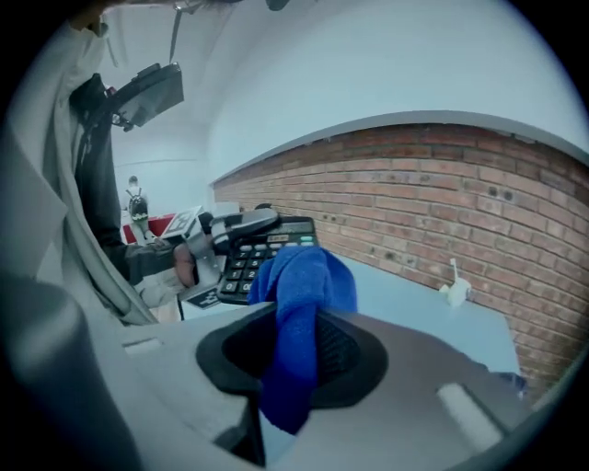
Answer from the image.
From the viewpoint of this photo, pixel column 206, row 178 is 295 centimeters away.
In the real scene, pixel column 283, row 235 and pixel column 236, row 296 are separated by 11 centimeters, point to point.
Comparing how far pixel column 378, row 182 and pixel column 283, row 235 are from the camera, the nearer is pixel column 283, row 235.
